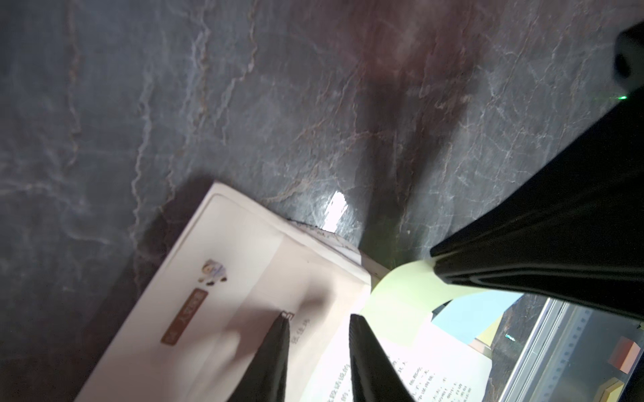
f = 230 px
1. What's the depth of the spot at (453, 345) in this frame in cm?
15.4 cm
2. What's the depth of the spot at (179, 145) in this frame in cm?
8.0 cm
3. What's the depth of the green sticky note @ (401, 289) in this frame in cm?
12.2 cm
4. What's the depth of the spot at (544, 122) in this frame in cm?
16.4 cm
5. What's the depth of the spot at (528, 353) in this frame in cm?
24.4 cm
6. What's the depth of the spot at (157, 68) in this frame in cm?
7.3 cm
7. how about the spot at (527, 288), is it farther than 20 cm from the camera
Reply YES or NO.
NO
